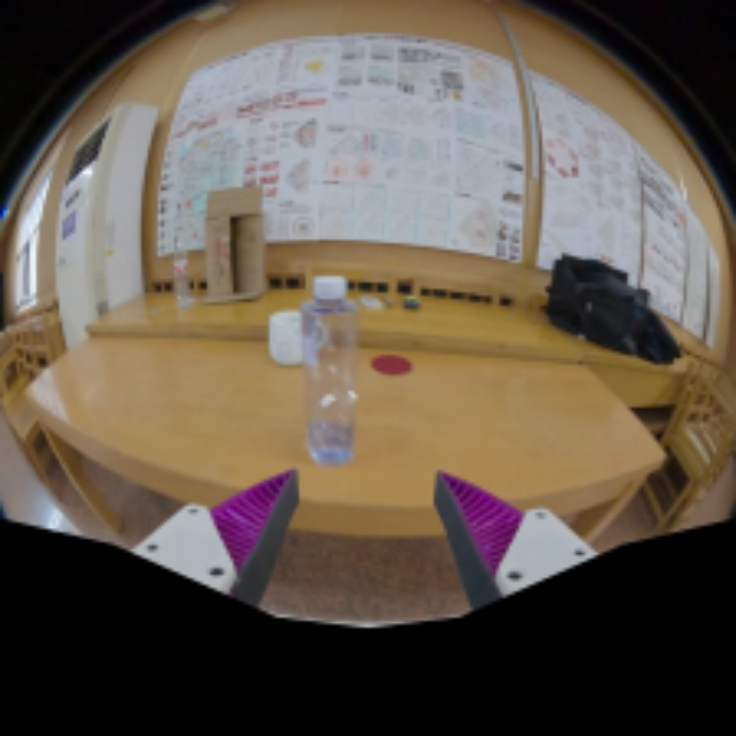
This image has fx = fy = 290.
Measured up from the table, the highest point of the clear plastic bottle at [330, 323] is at 227 mm.
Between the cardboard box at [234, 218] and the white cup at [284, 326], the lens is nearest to the white cup.
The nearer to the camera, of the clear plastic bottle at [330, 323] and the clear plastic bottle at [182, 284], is the clear plastic bottle at [330, 323].
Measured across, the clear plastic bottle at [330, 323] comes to 58 mm.
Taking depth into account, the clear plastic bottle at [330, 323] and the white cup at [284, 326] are 301 mm apart.
